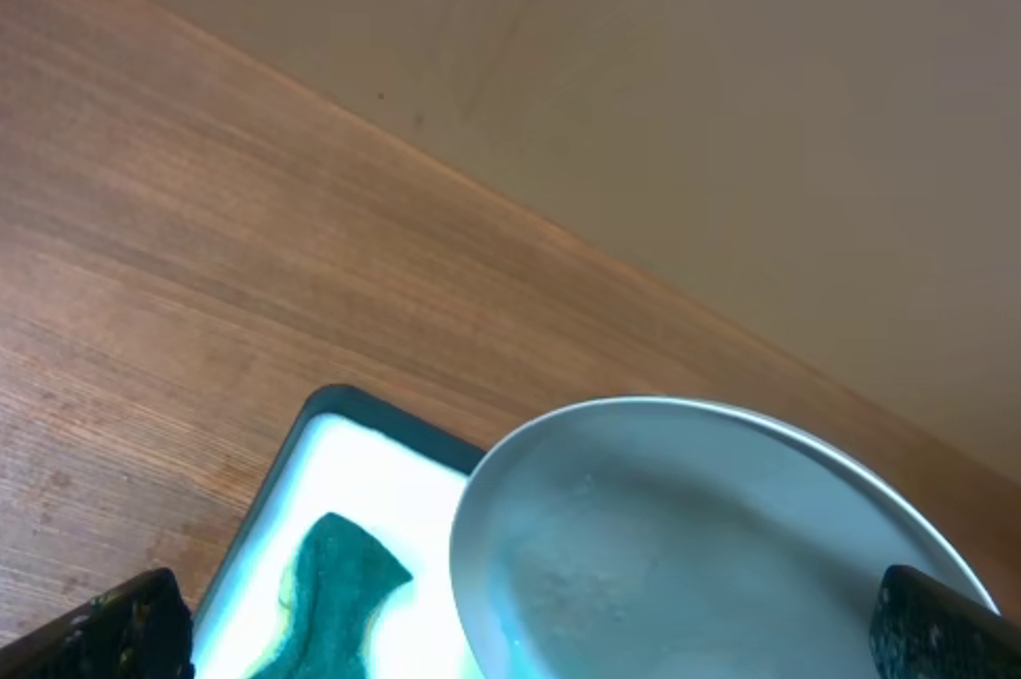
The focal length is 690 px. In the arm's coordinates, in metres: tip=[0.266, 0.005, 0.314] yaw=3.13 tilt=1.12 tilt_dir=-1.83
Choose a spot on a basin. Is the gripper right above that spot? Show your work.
Basin: at (332, 401)
Where the gripper would land: below the picture
Gap right in the picture ~ 0.017 m
Gap up in the picture ~ 0.211 m
Picture right, in the arm's axes = (cos(yaw), sin(yaw)) = (cos(3.13), sin(3.13)) = (-1.000, 0.012)
Picture up, in the arm's axes = (-sin(yaw), cos(yaw)) = (-0.012, -1.000)
Move = gap right * picture right + gap up * picture up = 0.017 * (-1.000, 0.012) + 0.211 * (-0.012, -1.000) = (-0.020, -0.211) m
Target = tip + move = (0.266, 0.005) + (-0.020, -0.211) = (0.246, -0.206) m
Length of the move = sqrt((-0.020)**2 + (-0.211)**2) = 0.212 m
Lined up (within 0.02 m)? 0.212 >= 0.02, so no
